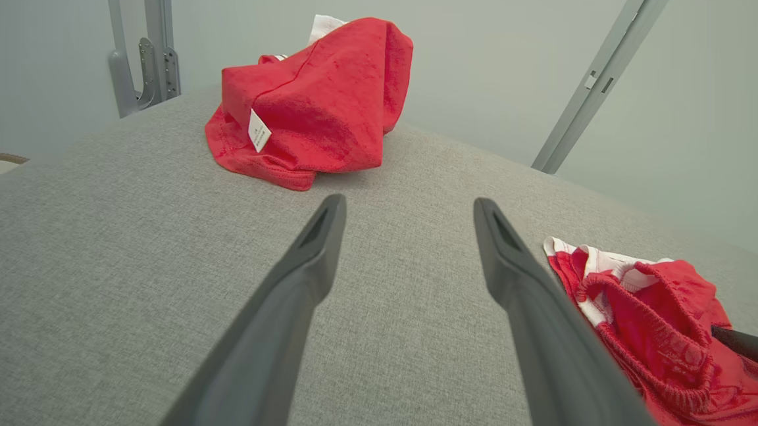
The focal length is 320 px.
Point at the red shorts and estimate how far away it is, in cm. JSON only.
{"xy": [643, 318], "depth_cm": 21.4}
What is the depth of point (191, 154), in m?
0.28
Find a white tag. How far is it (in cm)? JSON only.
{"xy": [260, 131], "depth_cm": 26.3}
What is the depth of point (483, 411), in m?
0.18
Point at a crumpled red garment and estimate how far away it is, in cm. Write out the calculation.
Location: (314, 102)
Edge pixels: (222, 71), (397, 122)
Size in the image = sqrt((397 - 222)^2 + (122 - 71)^2) = 182 px
Real size ≈ 16.0 cm
Depth = focal length * real size / size in the image = 320 * 16.0 / 182 = 28.1 cm
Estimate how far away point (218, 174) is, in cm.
26.5
